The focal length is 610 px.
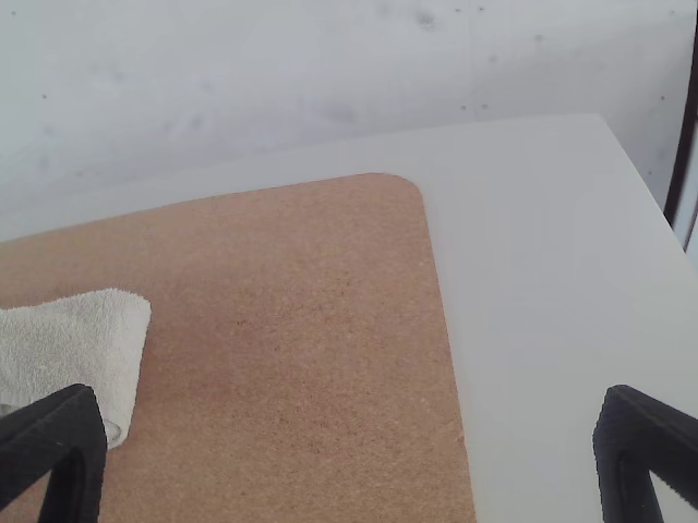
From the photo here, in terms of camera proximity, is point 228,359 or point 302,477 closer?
point 302,477

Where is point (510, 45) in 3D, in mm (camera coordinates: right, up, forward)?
(207, 309, 731)

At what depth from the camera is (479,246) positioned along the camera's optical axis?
0.401 metres

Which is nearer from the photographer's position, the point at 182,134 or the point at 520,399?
the point at 520,399

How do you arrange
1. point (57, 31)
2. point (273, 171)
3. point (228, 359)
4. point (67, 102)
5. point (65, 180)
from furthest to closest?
point (65, 180) > point (67, 102) > point (57, 31) > point (273, 171) > point (228, 359)

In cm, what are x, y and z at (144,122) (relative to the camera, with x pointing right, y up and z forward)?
(-30.3, 21.8, 78.6)

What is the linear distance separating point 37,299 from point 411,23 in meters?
0.554

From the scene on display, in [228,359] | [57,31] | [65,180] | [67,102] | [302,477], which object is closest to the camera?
[302,477]

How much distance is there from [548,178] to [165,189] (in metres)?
0.333

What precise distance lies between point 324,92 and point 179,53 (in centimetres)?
20.6

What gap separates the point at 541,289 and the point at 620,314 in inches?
2.17

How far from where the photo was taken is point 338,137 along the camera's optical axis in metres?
0.833

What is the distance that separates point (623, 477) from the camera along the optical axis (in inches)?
3.41

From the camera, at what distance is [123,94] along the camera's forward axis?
0.749 m

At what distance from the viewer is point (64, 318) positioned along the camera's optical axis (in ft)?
1.141

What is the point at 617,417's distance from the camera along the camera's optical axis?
91 millimetres

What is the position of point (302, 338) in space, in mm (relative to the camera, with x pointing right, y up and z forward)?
(-32, -38, 358)

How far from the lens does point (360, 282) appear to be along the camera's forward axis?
38.0 cm

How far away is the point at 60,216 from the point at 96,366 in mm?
273

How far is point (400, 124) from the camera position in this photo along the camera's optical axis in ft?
2.701

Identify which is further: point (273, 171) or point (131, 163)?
point (131, 163)

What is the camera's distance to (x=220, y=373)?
34.9cm

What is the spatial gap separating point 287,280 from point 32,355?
18.0 centimetres
